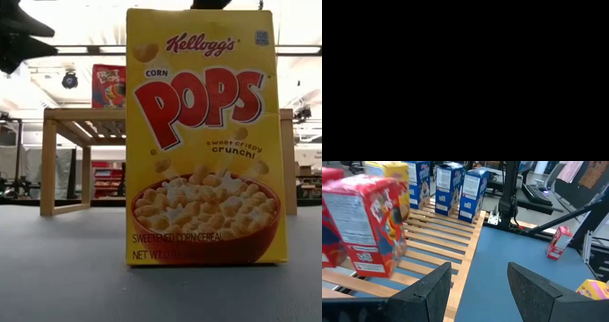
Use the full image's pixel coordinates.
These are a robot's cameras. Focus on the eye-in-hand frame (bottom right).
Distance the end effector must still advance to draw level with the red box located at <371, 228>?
2.1 in ahead.
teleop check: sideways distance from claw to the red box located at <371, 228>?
Roughly 4.4 in to the left for the red box located at <371, 228>.
